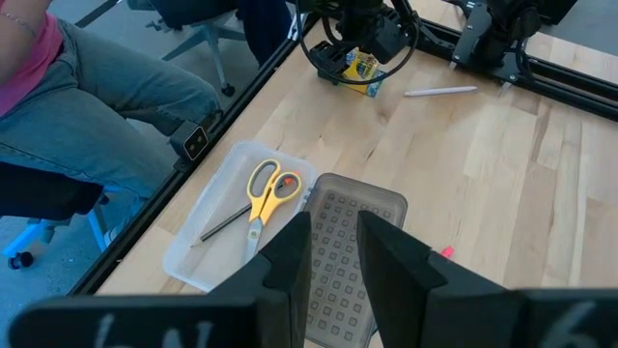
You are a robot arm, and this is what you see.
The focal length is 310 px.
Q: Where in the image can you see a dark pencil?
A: (224, 224)
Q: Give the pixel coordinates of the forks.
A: No forks in view.
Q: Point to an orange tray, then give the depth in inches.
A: Orange tray not visible.
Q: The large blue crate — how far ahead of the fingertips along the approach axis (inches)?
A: Can't see any large blue crate.
